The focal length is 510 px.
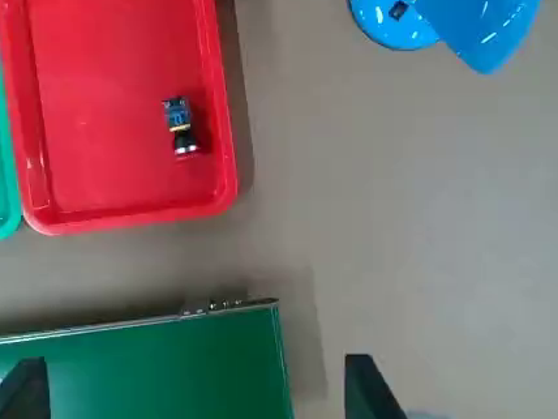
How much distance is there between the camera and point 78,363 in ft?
1.86

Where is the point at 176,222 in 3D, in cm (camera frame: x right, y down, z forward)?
(-12.9, 1.6, 62.7)

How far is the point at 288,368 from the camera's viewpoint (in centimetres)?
65.4

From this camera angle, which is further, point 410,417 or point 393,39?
point 410,417

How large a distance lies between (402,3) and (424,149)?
17.8 cm

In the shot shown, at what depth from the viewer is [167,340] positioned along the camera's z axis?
57.0 centimetres

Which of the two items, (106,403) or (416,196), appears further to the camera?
(416,196)

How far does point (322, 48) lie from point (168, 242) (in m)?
0.31

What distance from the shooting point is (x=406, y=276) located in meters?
0.65

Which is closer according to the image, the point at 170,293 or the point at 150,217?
the point at 150,217

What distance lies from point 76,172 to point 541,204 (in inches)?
22.84

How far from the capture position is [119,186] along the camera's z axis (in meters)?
0.61

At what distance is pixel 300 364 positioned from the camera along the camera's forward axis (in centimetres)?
65.5

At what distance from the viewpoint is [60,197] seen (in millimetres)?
612

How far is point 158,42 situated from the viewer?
60.1cm

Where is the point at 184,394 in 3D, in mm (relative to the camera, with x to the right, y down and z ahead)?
(-108, 210, 577)

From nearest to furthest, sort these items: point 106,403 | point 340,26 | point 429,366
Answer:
point 106,403
point 340,26
point 429,366

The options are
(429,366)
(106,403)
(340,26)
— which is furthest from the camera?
(429,366)

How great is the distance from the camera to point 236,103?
0.62m

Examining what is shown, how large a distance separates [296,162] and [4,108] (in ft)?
1.19

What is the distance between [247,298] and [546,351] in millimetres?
381

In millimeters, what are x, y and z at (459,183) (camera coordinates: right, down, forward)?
(221, -33, 647)

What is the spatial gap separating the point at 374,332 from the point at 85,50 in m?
0.51
